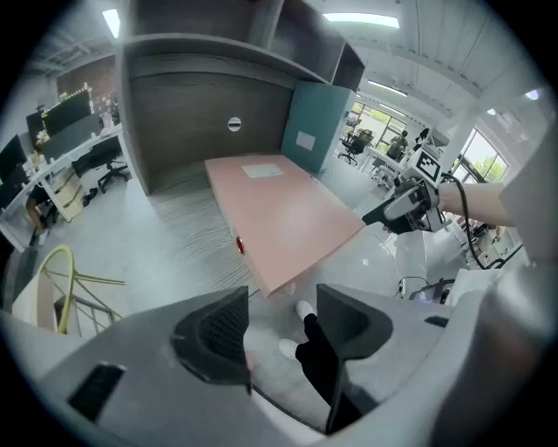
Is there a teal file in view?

Yes

